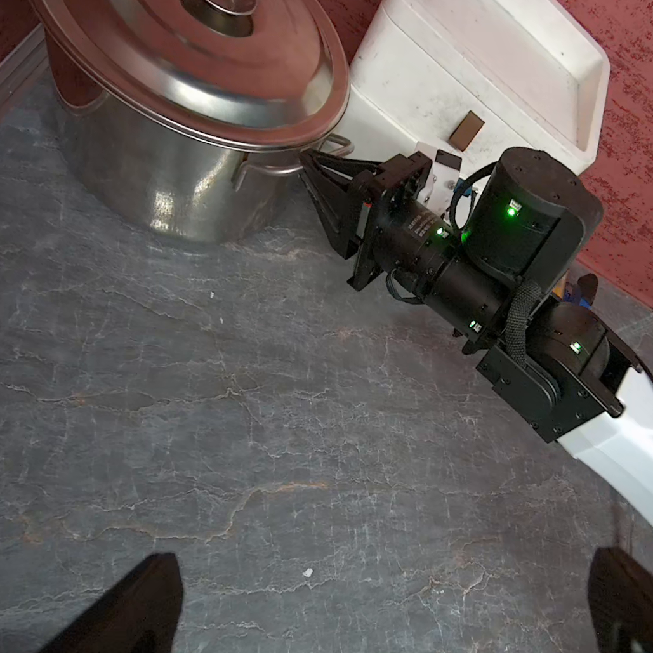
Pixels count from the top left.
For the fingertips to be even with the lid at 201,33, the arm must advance 34 cm.
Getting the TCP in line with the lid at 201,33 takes 15 cm to the left and 13 cm up.
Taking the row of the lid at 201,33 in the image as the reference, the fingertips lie below it.
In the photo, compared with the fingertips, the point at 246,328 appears higher.
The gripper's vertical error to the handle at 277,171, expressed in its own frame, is 3 cm up.
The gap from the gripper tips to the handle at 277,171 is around 37 cm.
